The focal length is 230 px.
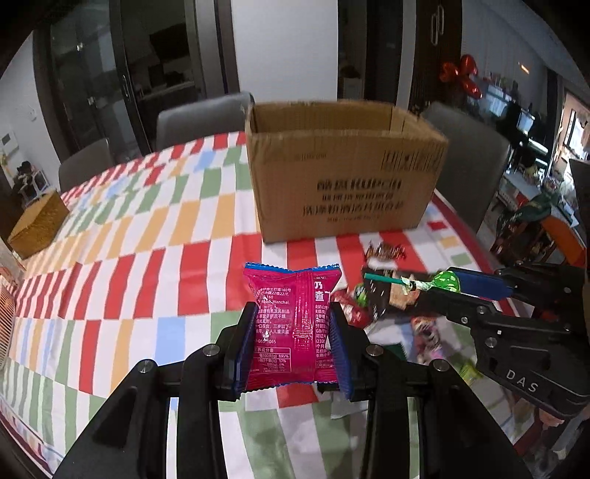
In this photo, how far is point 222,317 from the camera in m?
0.24

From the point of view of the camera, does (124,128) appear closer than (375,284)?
No

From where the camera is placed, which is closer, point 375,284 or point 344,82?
point 375,284

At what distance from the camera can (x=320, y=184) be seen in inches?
9.14

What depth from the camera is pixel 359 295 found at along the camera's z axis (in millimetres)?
225

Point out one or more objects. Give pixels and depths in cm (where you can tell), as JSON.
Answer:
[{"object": "small tan box", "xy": [39, 225]}, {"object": "open cardboard box", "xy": [343, 173], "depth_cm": 22.3}, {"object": "pink snack packet", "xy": [293, 324], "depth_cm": 10.8}]

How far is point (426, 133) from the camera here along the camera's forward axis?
9.16 inches

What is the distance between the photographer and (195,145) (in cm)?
56.8

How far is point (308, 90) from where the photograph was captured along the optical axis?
1.13 metres

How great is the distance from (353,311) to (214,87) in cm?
155.3

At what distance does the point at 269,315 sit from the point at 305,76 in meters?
1.43

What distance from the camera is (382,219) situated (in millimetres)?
284

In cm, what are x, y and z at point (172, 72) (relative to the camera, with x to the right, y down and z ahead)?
(-181.1, -267.9, 225.2)

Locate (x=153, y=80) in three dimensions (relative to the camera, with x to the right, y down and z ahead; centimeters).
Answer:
(-215.4, -264.1, 224.9)

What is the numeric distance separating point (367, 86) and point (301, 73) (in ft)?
7.82

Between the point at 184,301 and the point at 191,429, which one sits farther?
the point at 184,301

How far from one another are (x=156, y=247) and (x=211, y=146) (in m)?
0.37

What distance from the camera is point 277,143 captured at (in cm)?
19.1
